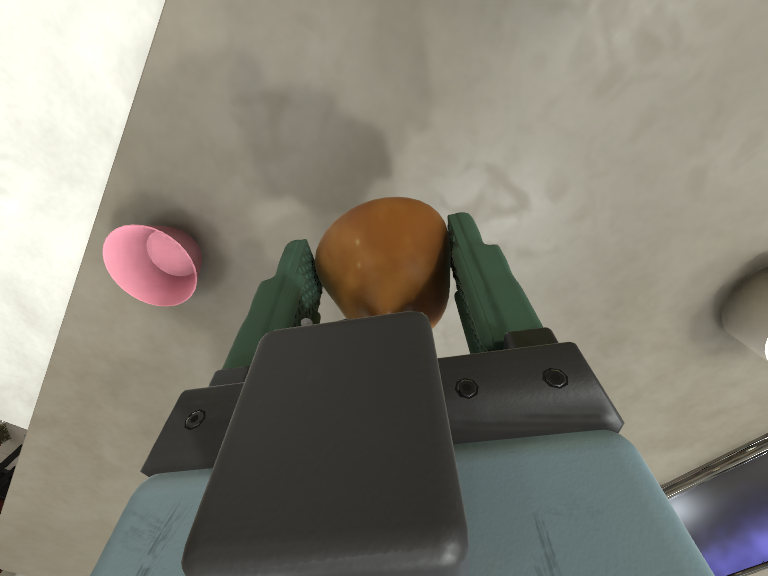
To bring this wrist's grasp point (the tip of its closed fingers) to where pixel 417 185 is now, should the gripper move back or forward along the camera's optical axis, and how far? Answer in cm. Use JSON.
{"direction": "forward", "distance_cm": 7.8}

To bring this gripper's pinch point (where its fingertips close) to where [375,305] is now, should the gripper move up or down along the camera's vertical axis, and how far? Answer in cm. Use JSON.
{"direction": "down", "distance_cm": 2.4}

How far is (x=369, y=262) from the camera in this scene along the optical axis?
0.124 metres

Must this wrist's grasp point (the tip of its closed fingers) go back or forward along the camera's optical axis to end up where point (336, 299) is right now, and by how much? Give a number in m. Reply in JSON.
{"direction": "back", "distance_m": 0.019}

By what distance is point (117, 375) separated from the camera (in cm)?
32.9

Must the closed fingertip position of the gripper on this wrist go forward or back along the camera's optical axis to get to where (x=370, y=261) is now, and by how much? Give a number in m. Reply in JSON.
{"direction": "back", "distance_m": 0.033}

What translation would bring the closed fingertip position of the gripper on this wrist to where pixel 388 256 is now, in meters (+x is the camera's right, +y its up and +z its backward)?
(0.003, -0.006, 0.034)

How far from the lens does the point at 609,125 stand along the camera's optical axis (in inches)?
8.48

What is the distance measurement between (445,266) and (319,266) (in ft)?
0.180

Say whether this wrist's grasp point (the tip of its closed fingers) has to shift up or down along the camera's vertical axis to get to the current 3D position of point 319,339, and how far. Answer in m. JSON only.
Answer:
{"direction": "down", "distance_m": 0.027}

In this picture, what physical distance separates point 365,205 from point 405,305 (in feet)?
0.152

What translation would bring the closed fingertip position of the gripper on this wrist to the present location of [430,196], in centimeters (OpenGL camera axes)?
(3.6, 5.0, -8.2)

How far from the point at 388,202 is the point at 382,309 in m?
0.047

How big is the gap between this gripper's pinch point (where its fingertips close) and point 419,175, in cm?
10.2

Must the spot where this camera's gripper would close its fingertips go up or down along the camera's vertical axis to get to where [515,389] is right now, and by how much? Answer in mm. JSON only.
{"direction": "down", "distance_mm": 38}

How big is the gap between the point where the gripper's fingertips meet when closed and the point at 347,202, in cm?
10.0

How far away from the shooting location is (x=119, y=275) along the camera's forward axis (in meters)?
0.244

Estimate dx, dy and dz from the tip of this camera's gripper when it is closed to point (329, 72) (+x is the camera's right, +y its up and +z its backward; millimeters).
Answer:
(-33, 118, -46)

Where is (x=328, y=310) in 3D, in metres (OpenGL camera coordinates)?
(-0.050, -0.020, -0.288)

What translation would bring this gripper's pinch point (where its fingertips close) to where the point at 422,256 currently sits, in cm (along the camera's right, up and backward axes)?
(1.7, -0.6, 3.2)
